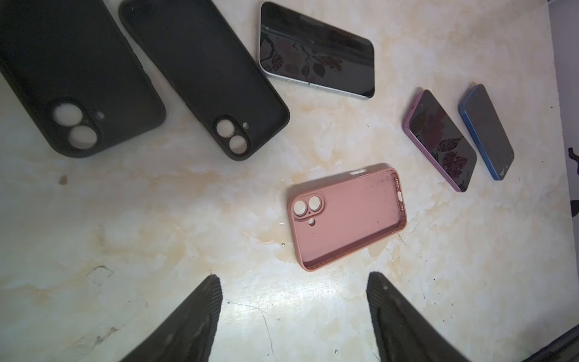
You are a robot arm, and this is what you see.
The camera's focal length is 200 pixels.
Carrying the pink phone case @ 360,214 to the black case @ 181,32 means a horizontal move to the left in the frame.
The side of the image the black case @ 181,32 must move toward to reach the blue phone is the right.
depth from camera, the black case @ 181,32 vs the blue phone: closer
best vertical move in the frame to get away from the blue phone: down
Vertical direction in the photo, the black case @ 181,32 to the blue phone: down.
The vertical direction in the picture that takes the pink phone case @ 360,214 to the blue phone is up.
